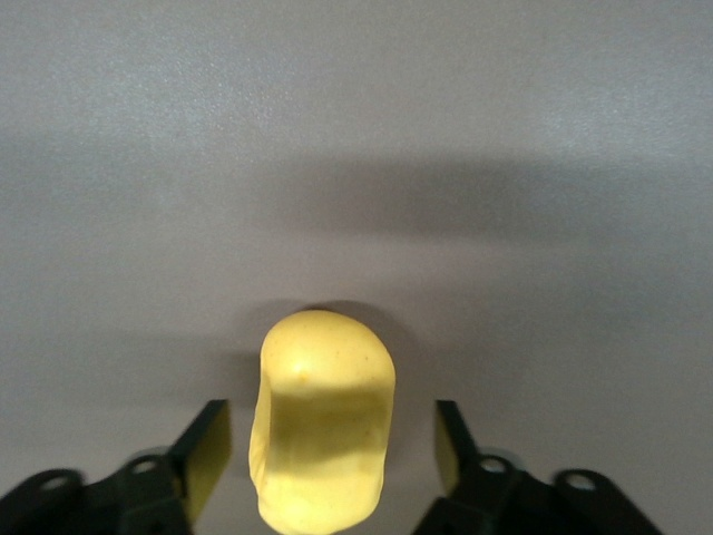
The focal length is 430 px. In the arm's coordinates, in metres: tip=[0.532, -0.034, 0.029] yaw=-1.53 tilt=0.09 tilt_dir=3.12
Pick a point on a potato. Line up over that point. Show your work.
Potato: at (322, 435)
Where the gripper would land: (332, 435)
Gap right in the picture ~ -0.003 m
Gap up in the picture ~ 0.005 m
Picture right, in the arm's axes = (cos(yaw), sin(yaw)) = (cos(-1.53), sin(-1.53)) = (0.041, -0.999)
Picture up, in the arm's axes = (-sin(yaw), cos(yaw)) = (0.999, 0.041)
Move = gap right * picture right + gap up * picture up = -0.003 * (0.041, -0.999) + 0.005 * (0.999, 0.041) = (0.005, 0.003) m
New position = tip + move = (0.532, -0.034) + (0.005, 0.003) = (0.537, -0.031) m
Distance to move = sqrt(0.005**2 + 0.003**2) = 0.006 m
Lined up before moving (within 0.02 m)? 0.006 < 0.02, so yes
